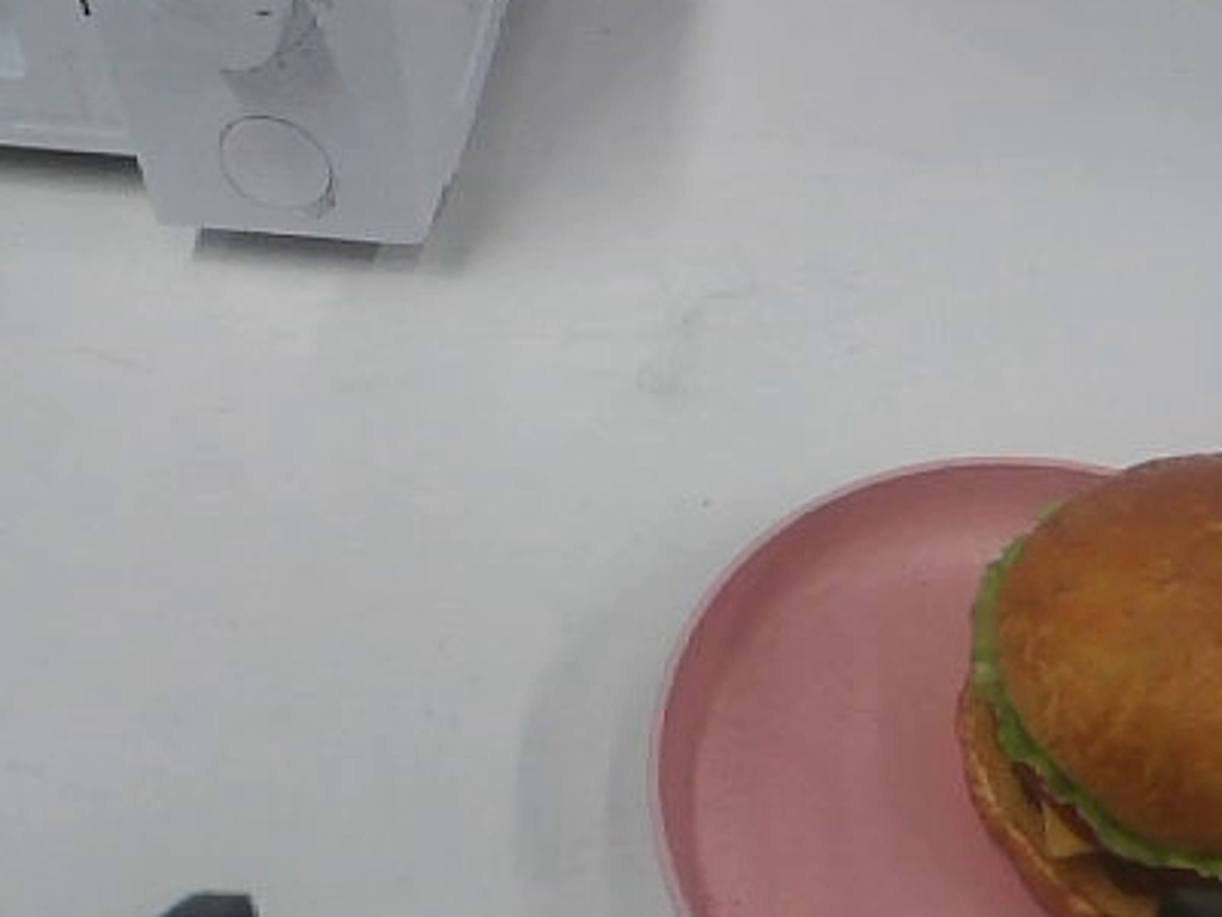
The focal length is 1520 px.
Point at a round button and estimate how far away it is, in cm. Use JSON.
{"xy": [275, 166], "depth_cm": 49.2}
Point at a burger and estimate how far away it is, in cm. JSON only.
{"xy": [1211, 699], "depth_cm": 32.2}
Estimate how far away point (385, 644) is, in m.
0.435
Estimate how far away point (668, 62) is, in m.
0.611
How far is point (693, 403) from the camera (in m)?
0.497
